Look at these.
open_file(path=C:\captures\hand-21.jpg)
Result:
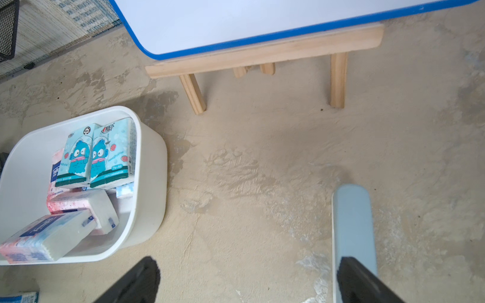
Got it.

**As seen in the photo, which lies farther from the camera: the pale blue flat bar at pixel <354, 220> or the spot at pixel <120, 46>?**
the spot at pixel <120, 46>

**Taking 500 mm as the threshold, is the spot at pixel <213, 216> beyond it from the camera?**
no

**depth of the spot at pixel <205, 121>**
288 mm

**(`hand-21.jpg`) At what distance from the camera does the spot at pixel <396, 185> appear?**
194 mm

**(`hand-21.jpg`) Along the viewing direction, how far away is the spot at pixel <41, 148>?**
317 mm

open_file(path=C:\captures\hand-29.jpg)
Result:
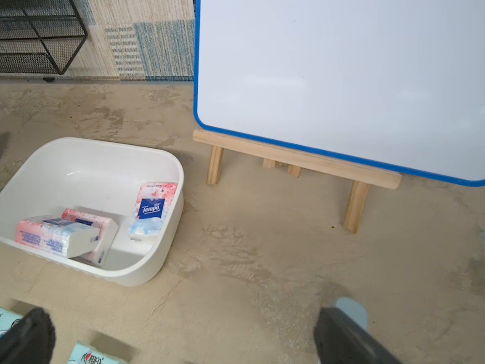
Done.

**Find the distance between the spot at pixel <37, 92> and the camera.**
577 mm

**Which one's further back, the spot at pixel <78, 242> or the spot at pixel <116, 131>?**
the spot at pixel <116, 131>

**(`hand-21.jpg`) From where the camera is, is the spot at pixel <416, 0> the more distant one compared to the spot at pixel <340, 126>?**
no

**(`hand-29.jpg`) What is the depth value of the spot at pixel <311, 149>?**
334 mm

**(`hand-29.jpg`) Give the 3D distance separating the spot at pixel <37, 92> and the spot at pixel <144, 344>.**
592 mm

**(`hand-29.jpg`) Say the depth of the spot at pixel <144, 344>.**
297 mm

